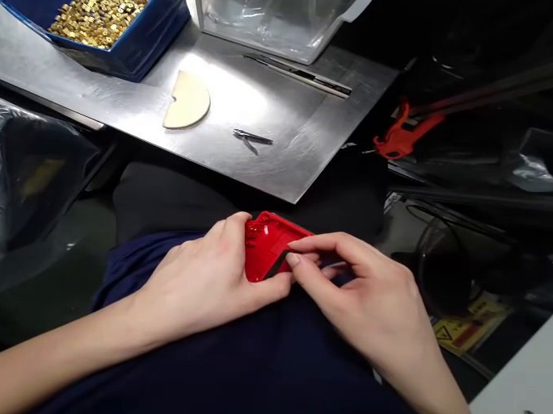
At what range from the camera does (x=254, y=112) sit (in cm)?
34.9

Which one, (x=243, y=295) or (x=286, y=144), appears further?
(x=286, y=144)

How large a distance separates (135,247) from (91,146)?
232mm

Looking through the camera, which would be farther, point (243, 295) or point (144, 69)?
point (144, 69)

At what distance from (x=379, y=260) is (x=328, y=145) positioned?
0.233m

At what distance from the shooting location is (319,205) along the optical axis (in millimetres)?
463

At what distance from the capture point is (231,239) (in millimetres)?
240

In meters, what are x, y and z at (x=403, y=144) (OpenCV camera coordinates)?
(0.211, -0.144, 0.472)

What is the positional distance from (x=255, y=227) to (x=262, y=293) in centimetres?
10.5

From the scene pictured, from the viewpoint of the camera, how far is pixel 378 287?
21.0 centimetres

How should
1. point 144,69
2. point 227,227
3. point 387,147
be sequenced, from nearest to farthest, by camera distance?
1. point 227,227
2. point 144,69
3. point 387,147

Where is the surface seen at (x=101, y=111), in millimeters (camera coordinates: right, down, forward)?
(-243, -176, 304)

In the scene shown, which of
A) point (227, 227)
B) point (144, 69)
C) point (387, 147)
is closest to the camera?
point (227, 227)

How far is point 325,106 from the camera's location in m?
0.363

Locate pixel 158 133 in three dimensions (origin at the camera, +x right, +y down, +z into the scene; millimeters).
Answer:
(-164, -137, 325)

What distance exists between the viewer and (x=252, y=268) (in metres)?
0.302

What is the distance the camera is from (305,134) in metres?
0.367

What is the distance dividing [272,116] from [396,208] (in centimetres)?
85.0

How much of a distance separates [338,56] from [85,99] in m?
0.363

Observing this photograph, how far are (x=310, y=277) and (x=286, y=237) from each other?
76 millimetres

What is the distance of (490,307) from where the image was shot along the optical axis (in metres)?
1.296

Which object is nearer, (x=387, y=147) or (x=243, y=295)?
(x=243, y=295)

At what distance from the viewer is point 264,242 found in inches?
12.22
